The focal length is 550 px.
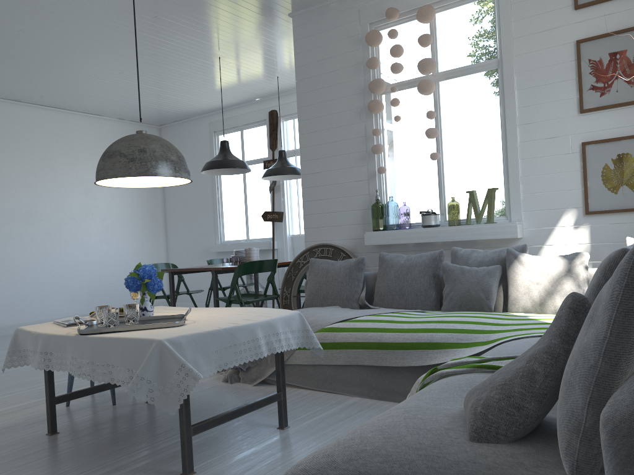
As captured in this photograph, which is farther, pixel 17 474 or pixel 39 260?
pixel 39 260

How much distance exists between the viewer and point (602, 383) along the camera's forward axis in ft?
4.00

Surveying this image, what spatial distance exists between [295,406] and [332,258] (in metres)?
2.16

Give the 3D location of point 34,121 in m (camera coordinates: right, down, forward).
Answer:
(-4.61, -2.06, 8.97)

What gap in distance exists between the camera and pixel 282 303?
6.10 meters

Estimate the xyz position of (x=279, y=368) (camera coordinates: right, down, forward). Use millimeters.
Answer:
(-231, 747, 3391)

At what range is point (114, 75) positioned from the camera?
774 centimetres

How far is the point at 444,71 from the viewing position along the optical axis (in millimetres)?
5116

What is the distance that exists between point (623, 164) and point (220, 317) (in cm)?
325

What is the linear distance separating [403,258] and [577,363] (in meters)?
3.60

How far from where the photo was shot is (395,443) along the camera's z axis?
1.64 meters

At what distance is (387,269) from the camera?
4.89 metres

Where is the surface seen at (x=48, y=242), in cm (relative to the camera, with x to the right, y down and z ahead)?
(-444, -8, 908)

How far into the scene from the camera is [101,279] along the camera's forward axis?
32.3ft

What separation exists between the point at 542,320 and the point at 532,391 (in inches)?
89.9

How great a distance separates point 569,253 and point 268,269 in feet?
10.1

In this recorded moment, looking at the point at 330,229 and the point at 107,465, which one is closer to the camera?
the point at 107,465

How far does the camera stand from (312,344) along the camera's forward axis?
3.48 m

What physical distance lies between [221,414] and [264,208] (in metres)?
6.77

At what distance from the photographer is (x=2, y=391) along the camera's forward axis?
15.7 ft

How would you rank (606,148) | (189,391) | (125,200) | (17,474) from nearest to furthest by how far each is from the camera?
(189,391) < (17,474) < (606,148) < (125,200)

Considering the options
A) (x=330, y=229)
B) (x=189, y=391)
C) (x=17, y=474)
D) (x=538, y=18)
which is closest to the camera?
(x=189, y=391)

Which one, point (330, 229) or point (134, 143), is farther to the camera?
point (330, 229)
